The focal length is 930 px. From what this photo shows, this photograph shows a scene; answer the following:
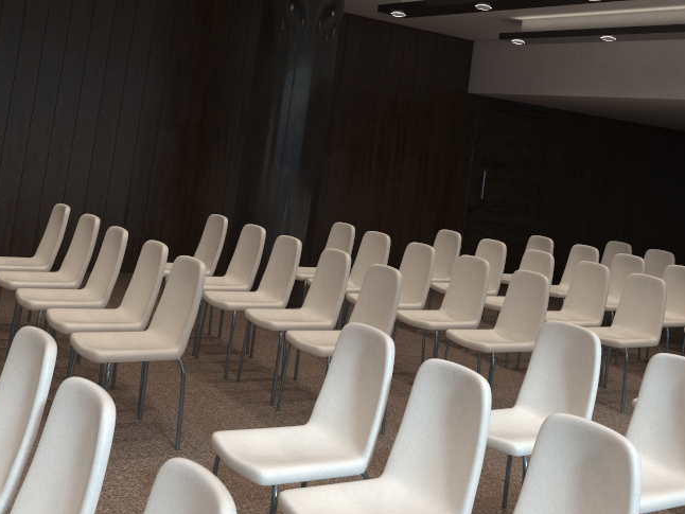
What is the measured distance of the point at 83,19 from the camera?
30.5 ft

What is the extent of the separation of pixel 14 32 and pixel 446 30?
5.01 meters

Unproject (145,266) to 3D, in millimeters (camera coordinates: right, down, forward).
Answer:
(-1141, 40, 5640)

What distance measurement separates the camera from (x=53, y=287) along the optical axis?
6.28 metres

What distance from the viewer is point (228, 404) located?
19.0 ft

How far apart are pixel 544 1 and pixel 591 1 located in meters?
0.41

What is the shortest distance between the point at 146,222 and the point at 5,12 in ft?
8.38

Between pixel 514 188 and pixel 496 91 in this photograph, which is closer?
pixel 496 91

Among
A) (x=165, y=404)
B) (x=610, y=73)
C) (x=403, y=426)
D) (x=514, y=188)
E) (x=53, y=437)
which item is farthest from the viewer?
(x=514, y=188)

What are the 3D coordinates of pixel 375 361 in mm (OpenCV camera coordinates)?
(131, 388, 3682)

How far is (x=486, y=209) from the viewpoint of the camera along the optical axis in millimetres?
12501

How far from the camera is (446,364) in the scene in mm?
3279

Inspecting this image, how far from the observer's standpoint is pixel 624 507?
257cm

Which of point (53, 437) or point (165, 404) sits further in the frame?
point (165, 404)

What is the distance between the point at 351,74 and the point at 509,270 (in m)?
3.72

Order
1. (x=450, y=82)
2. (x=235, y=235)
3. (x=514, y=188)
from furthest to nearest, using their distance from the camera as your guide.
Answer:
(x=514, y=188) > (x=450, y=82) > (x=235, y=235)

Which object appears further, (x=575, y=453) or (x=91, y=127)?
(x=91, y=127)

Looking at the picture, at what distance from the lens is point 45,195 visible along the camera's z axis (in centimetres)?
944

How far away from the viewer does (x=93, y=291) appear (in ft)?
20.0

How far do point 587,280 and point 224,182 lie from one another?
4475 millimetres

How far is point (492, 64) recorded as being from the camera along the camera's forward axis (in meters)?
11.6

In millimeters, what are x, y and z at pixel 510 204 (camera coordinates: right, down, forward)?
(2297, -708, 12713)

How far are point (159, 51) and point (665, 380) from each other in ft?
23.6
